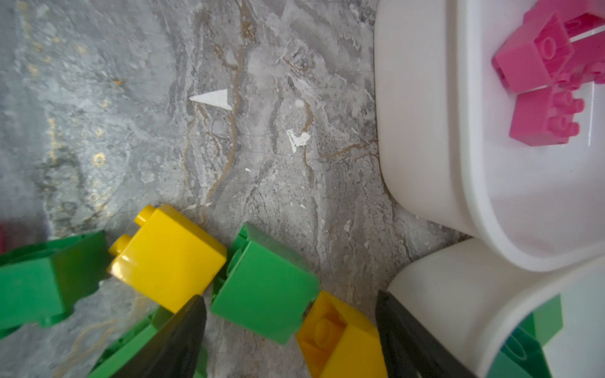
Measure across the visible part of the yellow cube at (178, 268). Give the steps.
Real size ≈ 3.8 cm
Endpoints: (134, 235), (205, 288)
Apparent size = √((205 − 134)² + (288 − 235)²) = 89 px
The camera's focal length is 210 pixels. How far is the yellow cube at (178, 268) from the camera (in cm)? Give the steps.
Distance from the camera = focal length × real size / apparent size = 210 × 3.8 / 89 = 9.0 cm
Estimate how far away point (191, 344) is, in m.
0.08
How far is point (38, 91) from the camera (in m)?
0.09
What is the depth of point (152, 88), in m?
0.10
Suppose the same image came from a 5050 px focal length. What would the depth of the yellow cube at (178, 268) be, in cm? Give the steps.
Distance from the camera = focal length × real size / apparent size = 5050 × 3.8 / 89 = 215.6 cm
